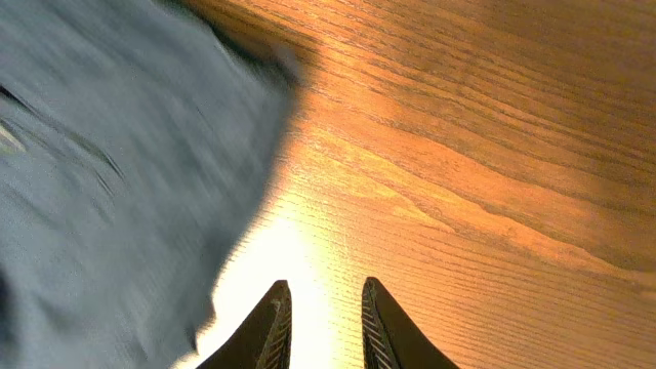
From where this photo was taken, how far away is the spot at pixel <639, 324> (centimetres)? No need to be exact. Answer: 23 centimetres
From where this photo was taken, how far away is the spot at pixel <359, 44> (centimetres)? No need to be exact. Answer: 21 centimetres
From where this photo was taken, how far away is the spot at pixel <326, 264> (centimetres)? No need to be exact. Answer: 23 centimetres
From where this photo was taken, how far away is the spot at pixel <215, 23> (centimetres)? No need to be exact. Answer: 20 centimetres
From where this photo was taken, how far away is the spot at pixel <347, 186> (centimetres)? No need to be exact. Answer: 22 centimetres
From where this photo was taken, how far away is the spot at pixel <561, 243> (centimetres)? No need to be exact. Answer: 22 centimetres
